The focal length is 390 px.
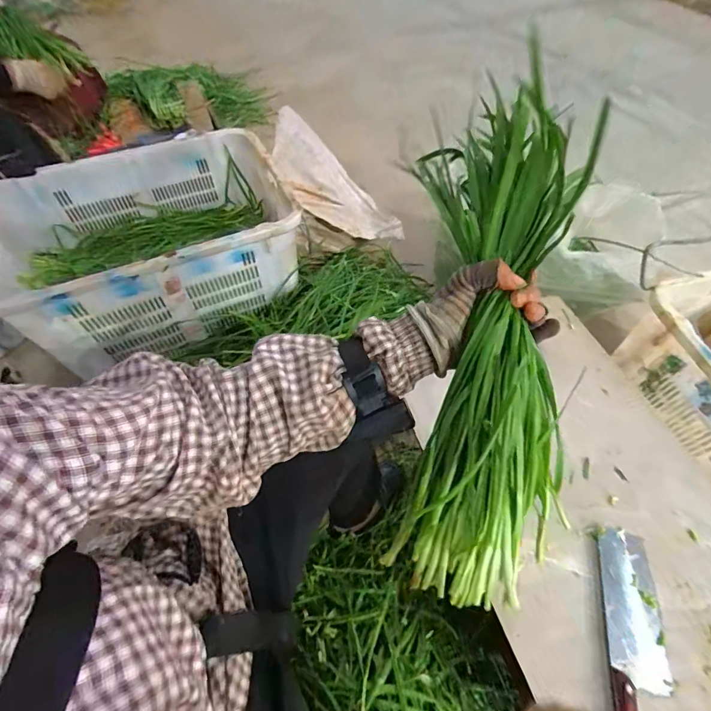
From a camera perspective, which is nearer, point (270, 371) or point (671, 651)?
point (270, 371)

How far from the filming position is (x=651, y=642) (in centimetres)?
49.4

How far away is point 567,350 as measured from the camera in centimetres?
75.7

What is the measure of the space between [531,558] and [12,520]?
0.586 meters

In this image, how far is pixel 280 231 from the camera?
2.800 ft

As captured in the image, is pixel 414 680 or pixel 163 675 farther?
pixel 414 680

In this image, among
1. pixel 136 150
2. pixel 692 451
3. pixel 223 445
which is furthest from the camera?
pixel 136 150

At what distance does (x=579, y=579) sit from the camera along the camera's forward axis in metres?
0.536

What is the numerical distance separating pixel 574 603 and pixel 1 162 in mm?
1343

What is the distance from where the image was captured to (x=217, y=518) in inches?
16.66

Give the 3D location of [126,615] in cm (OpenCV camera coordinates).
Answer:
(-13.6, 15.4, 23.2)

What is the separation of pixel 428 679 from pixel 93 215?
125.3 centimetres

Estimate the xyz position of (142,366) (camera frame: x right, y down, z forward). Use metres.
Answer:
(-0.169, 0.009, 0.311)

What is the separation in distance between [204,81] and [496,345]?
1936 mm

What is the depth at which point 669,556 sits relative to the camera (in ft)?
1.821

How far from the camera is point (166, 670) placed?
0.225 m

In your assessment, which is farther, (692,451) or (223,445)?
(692,451)

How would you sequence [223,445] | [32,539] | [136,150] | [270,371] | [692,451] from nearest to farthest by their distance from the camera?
1. [32,539]
2. [223,445]
3. [270,371]
4. [692,451]
5. [136,150]

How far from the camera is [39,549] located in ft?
0.603

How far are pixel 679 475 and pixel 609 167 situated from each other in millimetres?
724

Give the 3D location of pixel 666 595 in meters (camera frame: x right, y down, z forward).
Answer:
(0.421, 0.325, 0.529)

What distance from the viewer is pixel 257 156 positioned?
1023 millimetres

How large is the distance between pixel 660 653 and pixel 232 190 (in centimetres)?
132.6
